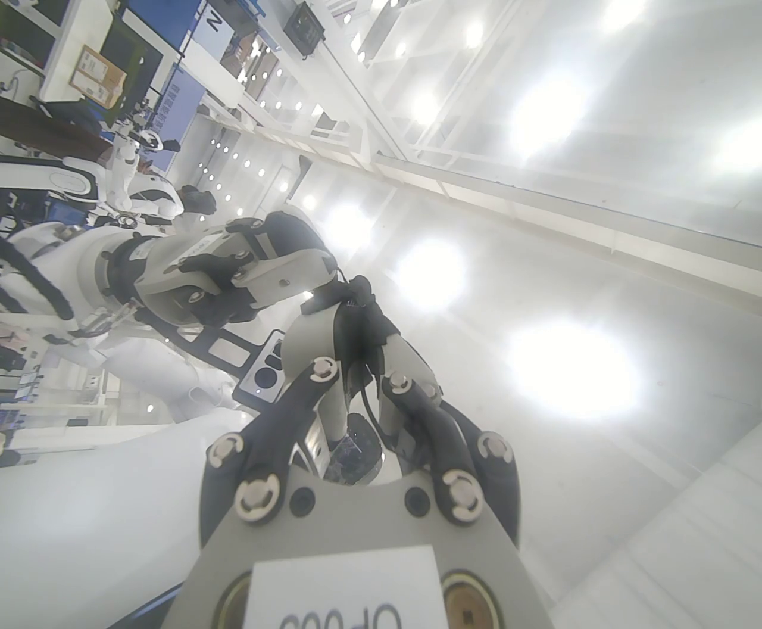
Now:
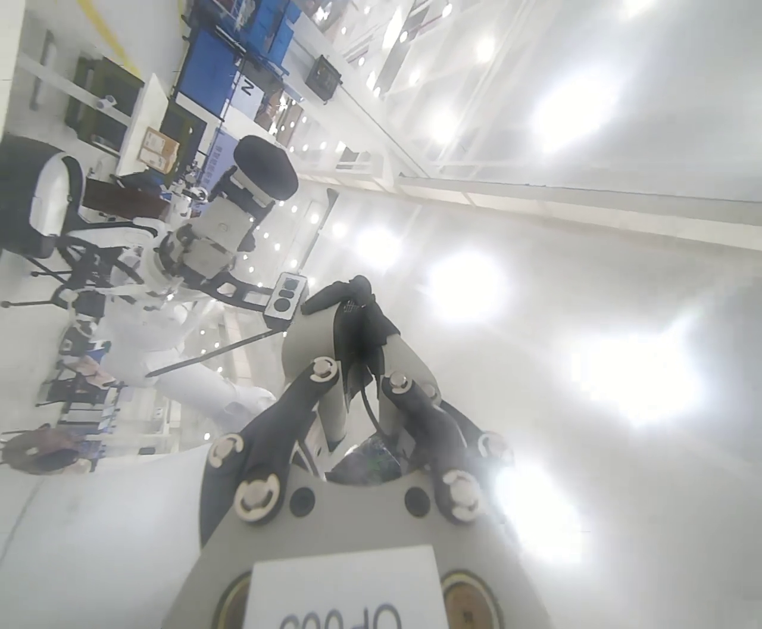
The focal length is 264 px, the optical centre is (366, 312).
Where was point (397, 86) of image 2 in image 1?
[382, 55]
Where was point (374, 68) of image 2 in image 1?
[360, 30]
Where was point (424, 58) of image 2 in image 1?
[413, 29]
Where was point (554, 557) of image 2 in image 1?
hidden
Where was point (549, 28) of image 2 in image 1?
[537, 25]
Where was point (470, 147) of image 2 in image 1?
[450, 135]
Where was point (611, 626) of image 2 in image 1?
hidden
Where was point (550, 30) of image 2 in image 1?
[538, 28]
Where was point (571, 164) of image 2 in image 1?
[539, 168]
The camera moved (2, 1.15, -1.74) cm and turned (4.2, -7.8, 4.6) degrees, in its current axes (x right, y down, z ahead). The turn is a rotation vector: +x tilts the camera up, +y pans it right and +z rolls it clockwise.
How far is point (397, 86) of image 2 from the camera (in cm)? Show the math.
Same point in image 1: (382, 55)
Lens distortion: small
With the camera's turn undone = (382, 55) rotated by (-4.2, 7.8, -4.6) degrees = (397, 86)
Shift in x = 397 - 397 = 0 px, too small to triangulate
Depth by eye ≈ 462.6 cm
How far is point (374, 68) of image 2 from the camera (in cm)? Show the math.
Same point in image 1: (360, 30)
Lens distortion: small
With the camera's turn undone = (360, 30) rotated by (-4.2, 7.8, -4.6) degrees = (375, 68)
Shift in x = 375 - 374 = 1 px, too small to triangulate
Depth by eye ≈ 514.6 cm
